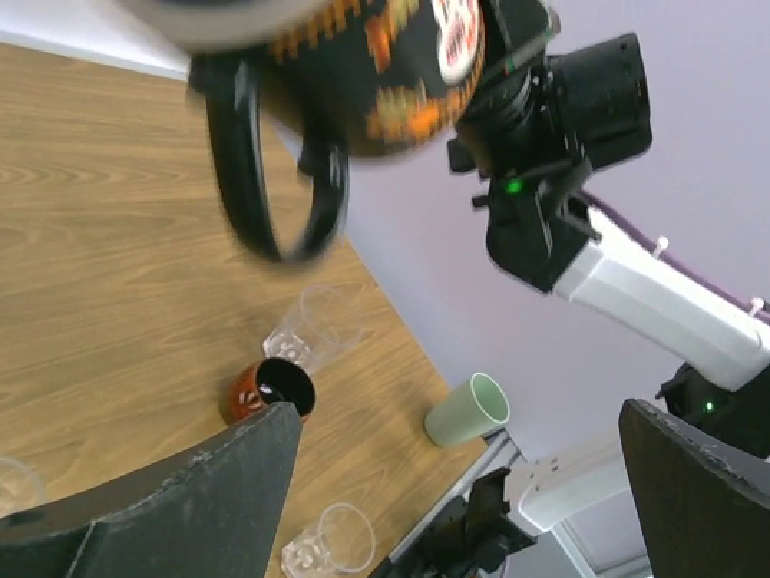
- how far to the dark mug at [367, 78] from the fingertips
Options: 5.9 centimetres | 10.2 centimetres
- 10.2 centimetres
